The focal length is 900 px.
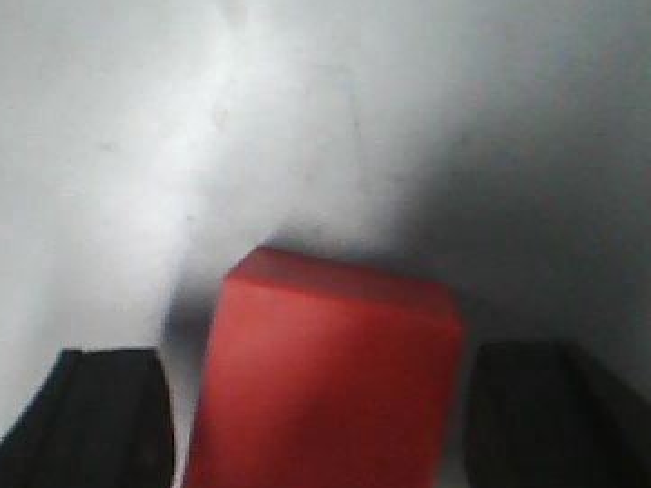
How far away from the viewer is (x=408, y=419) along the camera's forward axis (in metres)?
0.13

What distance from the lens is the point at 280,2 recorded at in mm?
158

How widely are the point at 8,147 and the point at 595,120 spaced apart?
0.11 meters

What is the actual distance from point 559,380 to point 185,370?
0.08 metres

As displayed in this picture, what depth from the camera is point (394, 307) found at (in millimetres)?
126

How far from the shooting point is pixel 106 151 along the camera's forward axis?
0.17 metres

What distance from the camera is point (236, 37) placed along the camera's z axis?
16.0 centimetres

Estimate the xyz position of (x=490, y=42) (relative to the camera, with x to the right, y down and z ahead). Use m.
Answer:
(0.029, -0.035, 0.156)

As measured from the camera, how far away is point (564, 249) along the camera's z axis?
0.16 meters

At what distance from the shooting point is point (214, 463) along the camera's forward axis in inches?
5.06

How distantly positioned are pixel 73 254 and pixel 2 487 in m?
0.09

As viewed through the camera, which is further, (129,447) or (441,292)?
(441,292)

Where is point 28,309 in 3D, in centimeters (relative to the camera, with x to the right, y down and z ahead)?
(-5.7, 1.2, 17.1)

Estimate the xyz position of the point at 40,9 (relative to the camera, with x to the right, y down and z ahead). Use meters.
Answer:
(-0.053, -0.044, 0.163)

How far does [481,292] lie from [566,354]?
5.1 cm

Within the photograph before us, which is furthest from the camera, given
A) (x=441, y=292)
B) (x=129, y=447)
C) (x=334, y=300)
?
(x=441, y=292)

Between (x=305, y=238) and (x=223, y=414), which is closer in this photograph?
(x=223, y=414)

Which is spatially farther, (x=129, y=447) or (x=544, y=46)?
(x=544, y=46)

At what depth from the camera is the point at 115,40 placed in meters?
0.16

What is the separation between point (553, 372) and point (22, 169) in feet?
0.35

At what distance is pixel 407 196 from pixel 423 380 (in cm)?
4.5

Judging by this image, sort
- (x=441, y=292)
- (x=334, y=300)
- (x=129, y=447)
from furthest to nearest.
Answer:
(x=441, y=292) > (x=334, y=300) > (x=129, y=447)

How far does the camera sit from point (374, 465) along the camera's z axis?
12.7 centimetres
